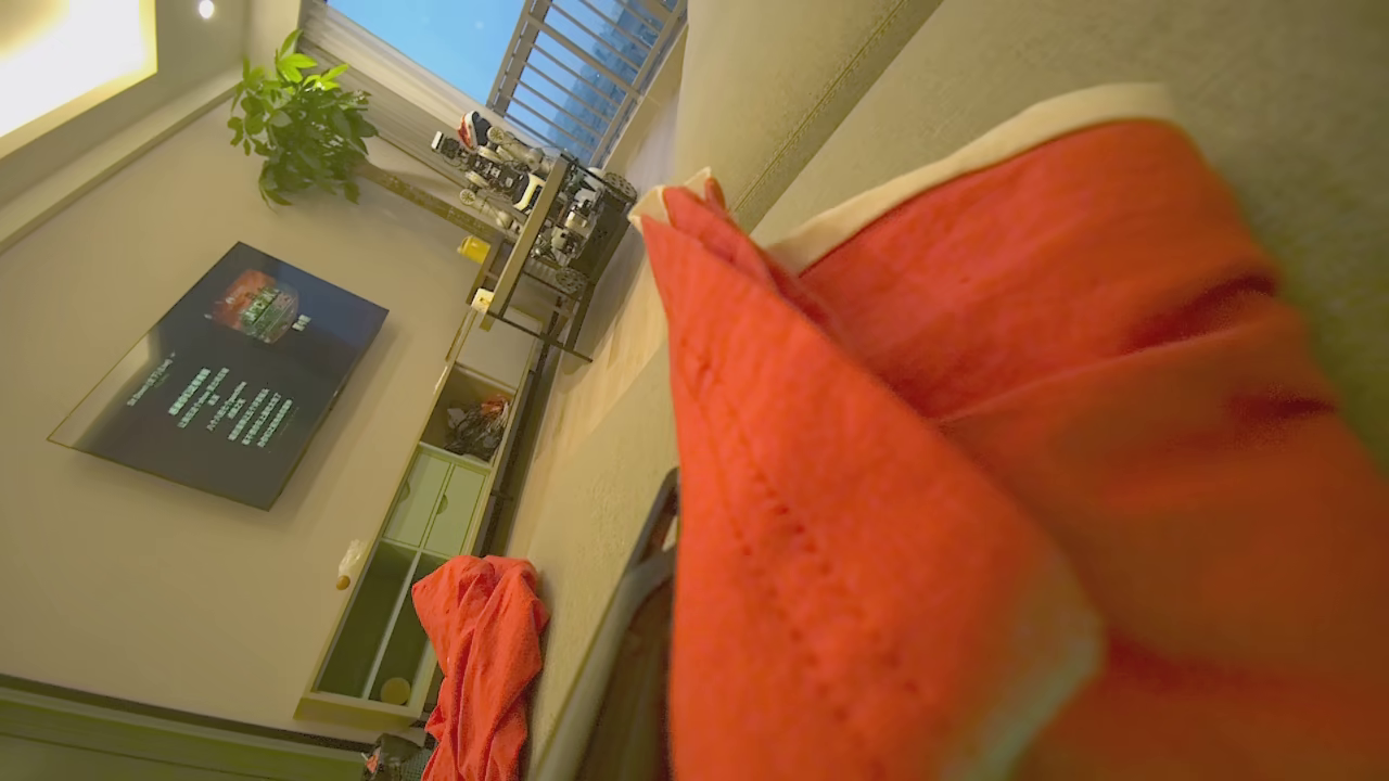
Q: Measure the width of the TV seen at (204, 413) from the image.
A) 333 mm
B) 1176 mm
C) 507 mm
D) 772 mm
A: D
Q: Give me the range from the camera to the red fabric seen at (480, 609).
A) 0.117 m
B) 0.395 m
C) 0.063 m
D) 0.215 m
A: B
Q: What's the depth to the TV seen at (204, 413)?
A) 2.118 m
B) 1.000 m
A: A
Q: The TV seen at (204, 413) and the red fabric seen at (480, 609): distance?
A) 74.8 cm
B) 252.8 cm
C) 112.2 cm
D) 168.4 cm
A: B
